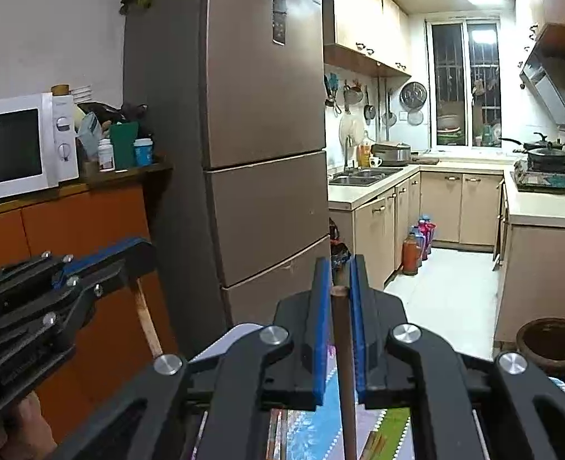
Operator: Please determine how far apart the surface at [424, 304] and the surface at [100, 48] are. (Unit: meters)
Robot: Best guess: 2.339 m.
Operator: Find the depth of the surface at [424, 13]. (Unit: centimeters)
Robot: Somewhere near 273.9 cm.
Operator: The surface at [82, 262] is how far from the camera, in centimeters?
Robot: I'd estimate 15.3 cm.
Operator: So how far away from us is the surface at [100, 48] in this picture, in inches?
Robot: 42.6 in, roughly.
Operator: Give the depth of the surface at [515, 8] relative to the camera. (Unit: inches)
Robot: The surface at [515, 8] sits about 82.0 in away.
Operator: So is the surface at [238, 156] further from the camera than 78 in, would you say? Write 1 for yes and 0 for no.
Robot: 0
